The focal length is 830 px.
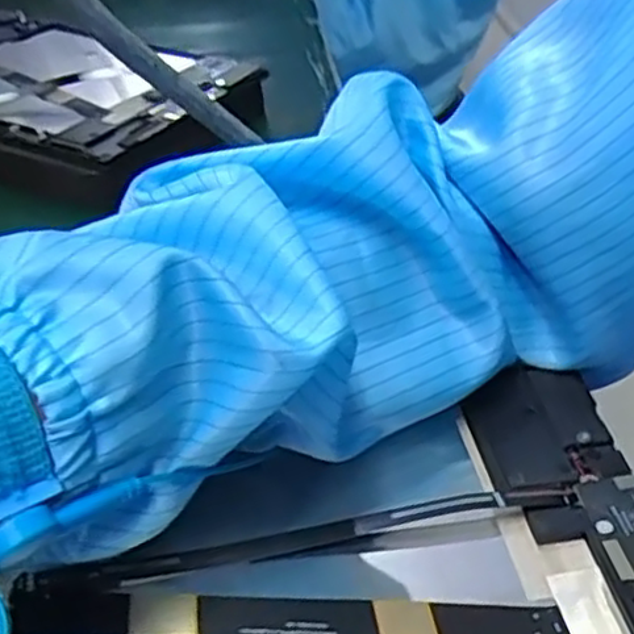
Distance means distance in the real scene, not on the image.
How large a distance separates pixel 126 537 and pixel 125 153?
0.886ft

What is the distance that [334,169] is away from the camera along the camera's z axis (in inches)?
9.73

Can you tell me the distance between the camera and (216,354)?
0.21 m

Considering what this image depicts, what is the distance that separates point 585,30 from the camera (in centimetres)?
27.2

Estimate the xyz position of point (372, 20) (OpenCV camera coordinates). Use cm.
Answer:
(7.2, -36.7, 109.1)

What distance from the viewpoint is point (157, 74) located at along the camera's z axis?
257 millimetres

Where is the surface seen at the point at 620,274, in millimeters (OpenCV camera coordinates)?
(95, -13, 261)

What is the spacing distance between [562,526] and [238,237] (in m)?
0.12

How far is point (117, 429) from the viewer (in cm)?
19.3

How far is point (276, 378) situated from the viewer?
198 millimetres

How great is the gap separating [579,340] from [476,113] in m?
0.09

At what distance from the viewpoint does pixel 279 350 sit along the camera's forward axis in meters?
0.20

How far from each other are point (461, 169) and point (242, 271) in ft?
0.30

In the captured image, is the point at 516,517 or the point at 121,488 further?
the point at 516,517

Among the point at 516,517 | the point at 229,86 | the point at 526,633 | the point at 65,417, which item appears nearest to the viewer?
the point at 65,417

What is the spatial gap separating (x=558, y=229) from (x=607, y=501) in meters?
0.09

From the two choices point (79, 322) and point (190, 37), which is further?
point (190, 37)

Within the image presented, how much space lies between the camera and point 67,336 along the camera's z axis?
0.19 metres

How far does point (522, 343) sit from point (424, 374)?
0.05 m

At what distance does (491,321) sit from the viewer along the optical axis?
0.26 meters

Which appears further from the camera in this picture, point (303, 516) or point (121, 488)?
point (303, 516)

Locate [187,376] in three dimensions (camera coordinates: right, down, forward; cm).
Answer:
(-3.2, 1.5, 21.1)

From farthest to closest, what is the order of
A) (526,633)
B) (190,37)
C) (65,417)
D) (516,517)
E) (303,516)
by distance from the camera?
1. (190,37)
2. (303,516)
3. (516,517)
4. (526,633)
5. (65,417)
